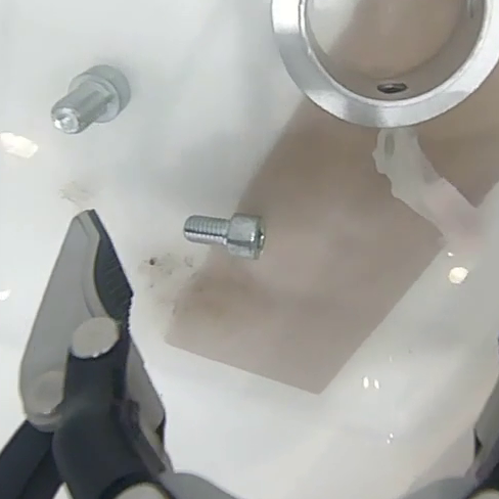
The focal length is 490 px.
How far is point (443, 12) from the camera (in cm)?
11.3
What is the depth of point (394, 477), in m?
0.22
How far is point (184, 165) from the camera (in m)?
0.13
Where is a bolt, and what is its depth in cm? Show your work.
Location: (242, 232)
Edges: (185, 236), (264, 236)
Size in pixels = 264 - 185 = 79 px
Actual size ≈ 2.3 cm
Distance = focal length · actual size / size in pixels = 490 · 2.3 / 79 = 14.3 cm
